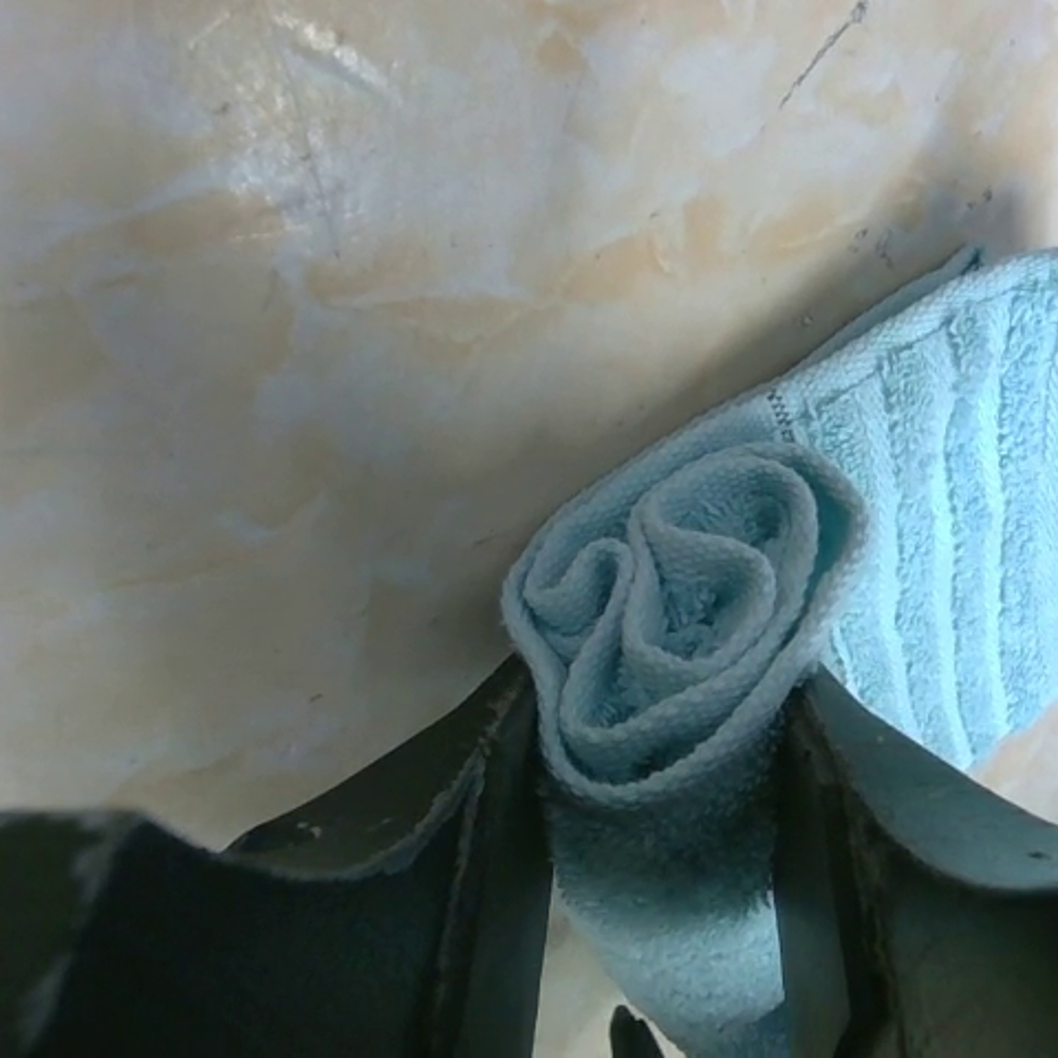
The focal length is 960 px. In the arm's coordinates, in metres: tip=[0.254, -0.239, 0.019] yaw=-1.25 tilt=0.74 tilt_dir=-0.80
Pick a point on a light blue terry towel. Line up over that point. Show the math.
Light blue terry towel: pixel (845, 530)
Where the gripper would land: (606, 611)
Offset right in the image ≈ 0.020 m
Offset up in the image ≈ 0.023 m
Image right, in the arm's axes = (cos(yaw), sin(yaw)) = (cos(-1.25), sin(-1.25)) = (0.315, -0.949)
Image up, in the arm's axes = (-sin(yaw), cos(yaw)) = (0.949, 0.315)
Move = offset right · image right + offset up · image up = 0.020 · (0.315, -0.949) + 0.023 · (0.949, 0.315) = (0.028, -0.012) m
Target = tip + move = (0.254, -0.239) + (0.028, -0.012) = (0.282, -0.251) m
Length of the move = √(0.028² + (-0.012)²) = 0.030 m
Lined up already (within 0.02 m)? 0.030 ≥ 0.02, so no
